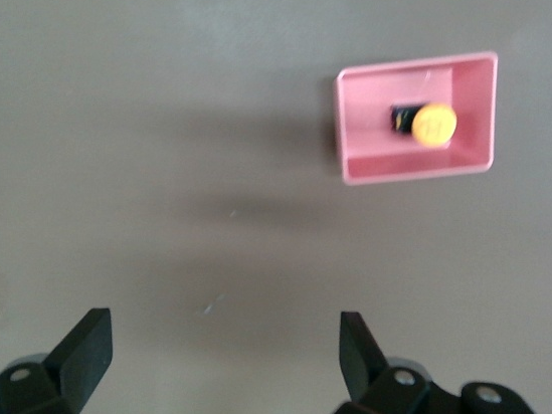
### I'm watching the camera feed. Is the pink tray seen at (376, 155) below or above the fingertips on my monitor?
above

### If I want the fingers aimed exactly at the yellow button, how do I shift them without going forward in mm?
right: 179 millimeters; up: 90 millimeters

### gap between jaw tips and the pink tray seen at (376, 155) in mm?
329 millimeters

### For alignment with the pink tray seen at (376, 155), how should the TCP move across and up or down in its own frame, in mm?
right: 152 millimeters; up: 54 millimeters

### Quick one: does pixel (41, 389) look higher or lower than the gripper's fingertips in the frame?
lower

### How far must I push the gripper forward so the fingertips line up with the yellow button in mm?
204 millimeters

